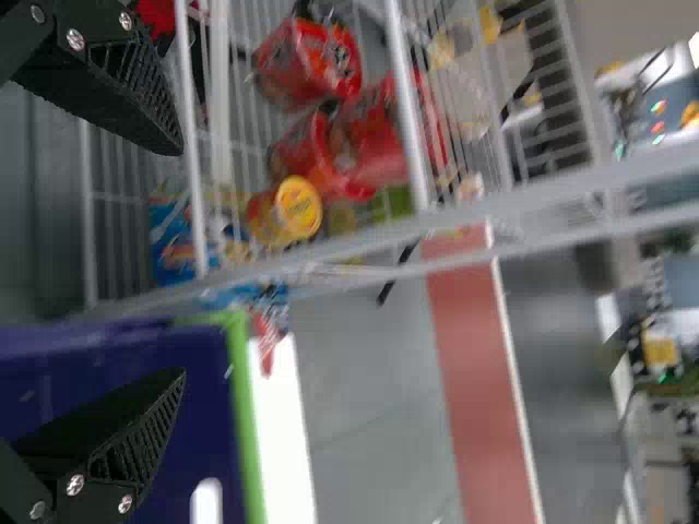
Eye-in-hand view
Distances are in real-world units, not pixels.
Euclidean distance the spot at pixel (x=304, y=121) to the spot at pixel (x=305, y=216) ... 0.13 m.
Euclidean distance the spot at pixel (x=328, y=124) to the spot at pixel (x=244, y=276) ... 0.24 m.
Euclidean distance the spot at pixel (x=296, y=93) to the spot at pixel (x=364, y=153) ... 0.15 m.
